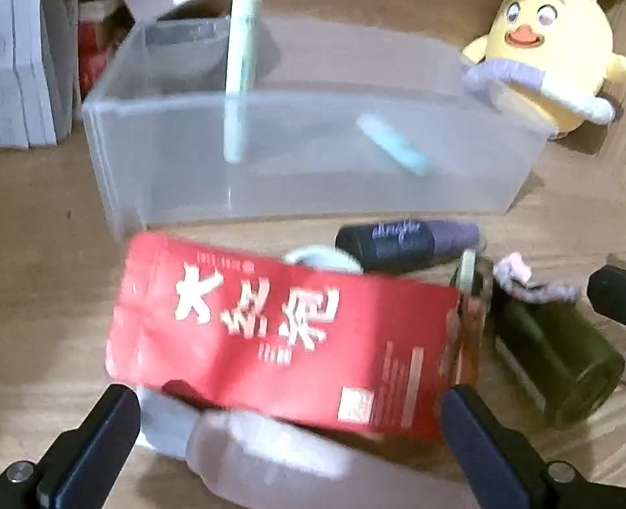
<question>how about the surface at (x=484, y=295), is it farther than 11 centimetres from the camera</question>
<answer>yes</answer>
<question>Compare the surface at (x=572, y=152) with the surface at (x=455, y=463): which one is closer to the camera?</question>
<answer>the surface at (x=455, y=463)</answer>
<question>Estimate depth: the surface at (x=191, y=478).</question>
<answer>11.9 centimetres</answer>
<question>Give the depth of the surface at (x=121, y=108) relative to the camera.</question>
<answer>14.3 centimetres</answer>
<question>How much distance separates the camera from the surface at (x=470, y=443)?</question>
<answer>8.7 centimetres</answer>
